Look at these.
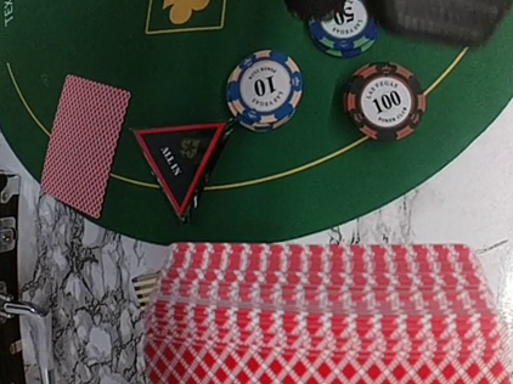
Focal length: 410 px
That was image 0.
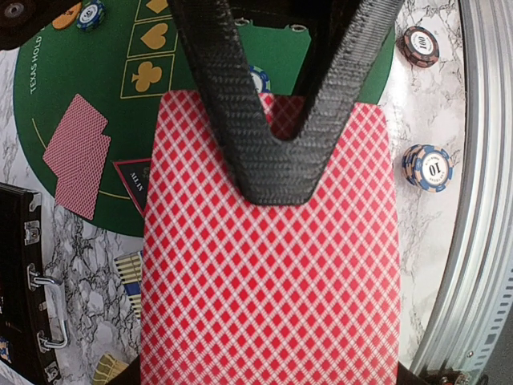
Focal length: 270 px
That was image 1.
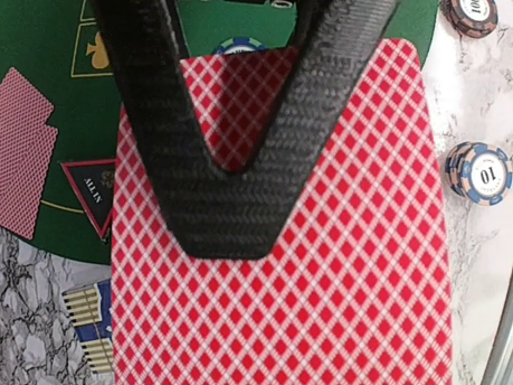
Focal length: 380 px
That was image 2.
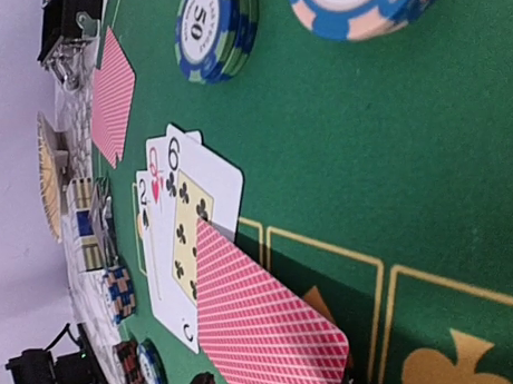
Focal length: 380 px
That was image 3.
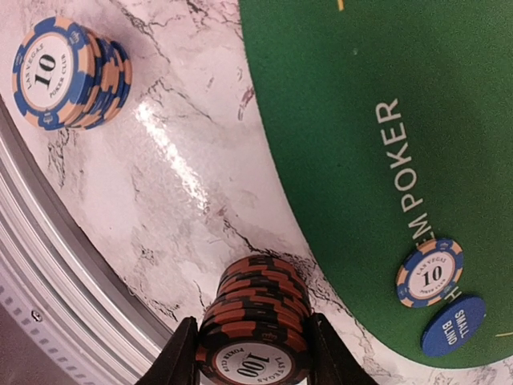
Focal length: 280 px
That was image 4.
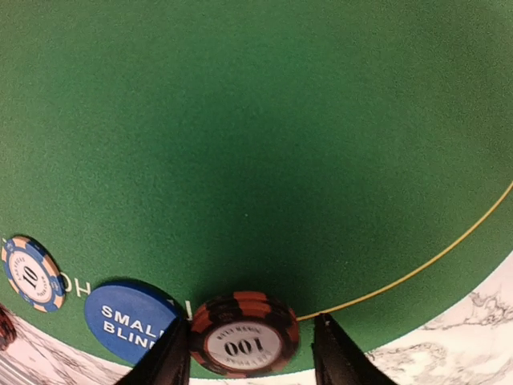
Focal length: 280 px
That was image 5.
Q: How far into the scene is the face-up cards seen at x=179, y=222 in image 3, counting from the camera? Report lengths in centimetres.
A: It's roughly 16.7 cm from the lens.
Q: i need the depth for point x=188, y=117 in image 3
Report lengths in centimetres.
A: The depth is 15.1 cm.
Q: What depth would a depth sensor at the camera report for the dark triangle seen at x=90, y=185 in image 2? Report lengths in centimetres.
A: Looks like 24.0 cm.
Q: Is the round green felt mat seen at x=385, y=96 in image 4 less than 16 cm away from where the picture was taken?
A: Yep
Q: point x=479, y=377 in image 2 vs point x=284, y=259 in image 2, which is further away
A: point x=479, y=377 in image 2
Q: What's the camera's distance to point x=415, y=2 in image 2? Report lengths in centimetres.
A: 23.1 cm, roughly.
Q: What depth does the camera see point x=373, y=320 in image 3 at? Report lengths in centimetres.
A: Depth: 8.4 cm.
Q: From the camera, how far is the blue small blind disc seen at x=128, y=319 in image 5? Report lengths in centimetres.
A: That's 9.7 cm.
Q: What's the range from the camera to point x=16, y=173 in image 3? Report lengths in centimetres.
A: I'd estimate 64.4 cm.
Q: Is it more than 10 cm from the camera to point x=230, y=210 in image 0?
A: Yep
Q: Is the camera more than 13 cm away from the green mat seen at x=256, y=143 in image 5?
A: Nope
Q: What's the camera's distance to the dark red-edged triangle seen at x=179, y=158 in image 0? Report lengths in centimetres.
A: I'd say 23.8 cm.
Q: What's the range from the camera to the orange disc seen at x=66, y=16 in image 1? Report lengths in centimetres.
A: That's 22.8 cm.
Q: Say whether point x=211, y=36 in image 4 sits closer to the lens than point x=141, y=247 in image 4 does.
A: Yep
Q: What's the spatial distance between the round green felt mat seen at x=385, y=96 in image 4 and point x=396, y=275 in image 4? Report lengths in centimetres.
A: 8.0 cm
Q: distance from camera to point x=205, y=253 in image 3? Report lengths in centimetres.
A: Estimated at 14.5 cm.
